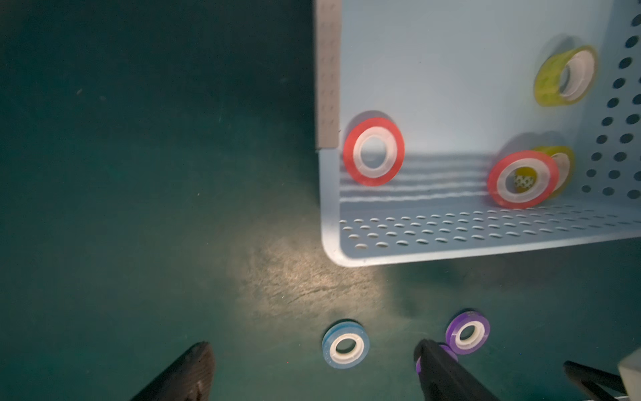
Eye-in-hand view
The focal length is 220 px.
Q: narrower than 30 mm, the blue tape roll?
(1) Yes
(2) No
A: (2)
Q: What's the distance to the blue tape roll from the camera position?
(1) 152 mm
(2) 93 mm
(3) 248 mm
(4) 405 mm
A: (3)
